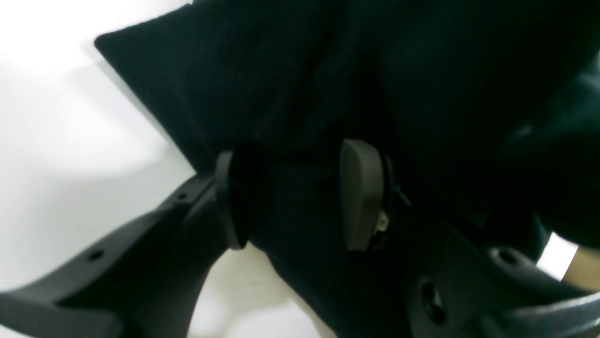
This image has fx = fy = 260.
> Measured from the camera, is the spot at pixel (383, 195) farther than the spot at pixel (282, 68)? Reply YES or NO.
NO
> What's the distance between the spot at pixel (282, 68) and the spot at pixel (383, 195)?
0.065 metres
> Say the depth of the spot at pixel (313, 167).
0.112 metres
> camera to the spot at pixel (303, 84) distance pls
0.108 metres
